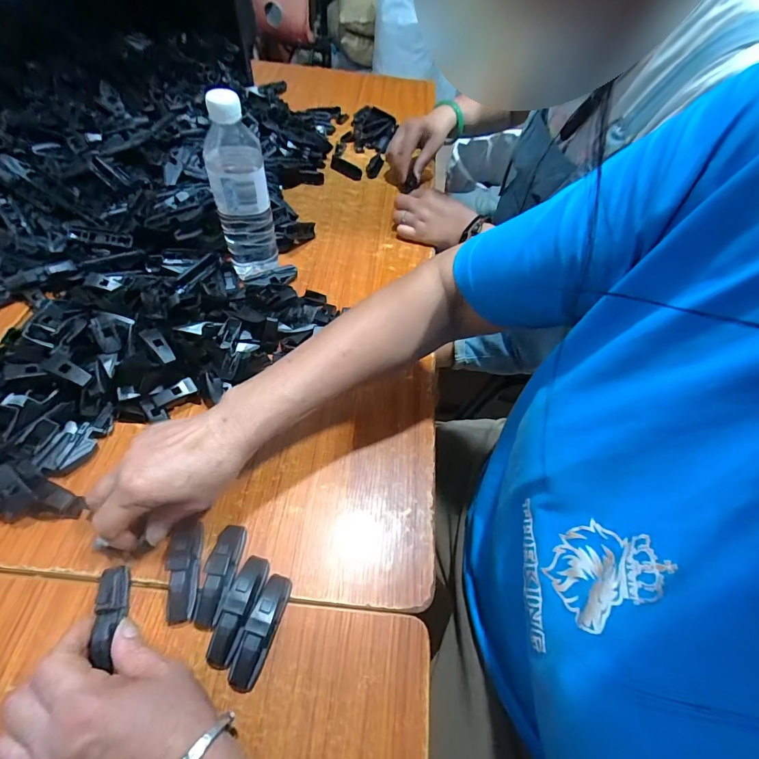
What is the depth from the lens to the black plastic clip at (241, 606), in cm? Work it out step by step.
Edges: (259, 557), (211, 665)
True size across the view ≈ 9.2 cm
Apparent size = √((259 − 211)² + (665 − 557)²) = 118 px
Focal length ≈ 390 px
Depth = focal length × true size / apparent size = 390 × 9.2 / 118 = 30.4 cm
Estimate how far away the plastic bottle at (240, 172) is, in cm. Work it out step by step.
Edges: (216, 88), (262, 274)
True size across the view ≈ 23.0 cm
Apparent size = √((262 − 216)² + (274 − 88)²) = 192 px
Depth = focal length × true size / apparent size = 390 × 23.0 / 192 = 46.7 cm
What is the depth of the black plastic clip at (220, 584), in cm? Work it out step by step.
Edges: (236, 525), (198, 628)
True size across the view ≈ 9.0 cm
Apparent size = √((236 − 198)² + (628 − 525)²) = 110 px
Depth = focal length × true size / apparent size = 390 × 9.0 / 110 = 31.9 cm
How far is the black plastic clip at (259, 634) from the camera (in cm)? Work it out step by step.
Edges: (280, 575), (235, 691)
True size across the view ≈ 9.5 cm
Apparent size = √((280 − 235)² + (691 − 575)²) = 124 px
Depth = focal length × true size / apparent size = 390 × 9.5 / 124 = 29.9 cm
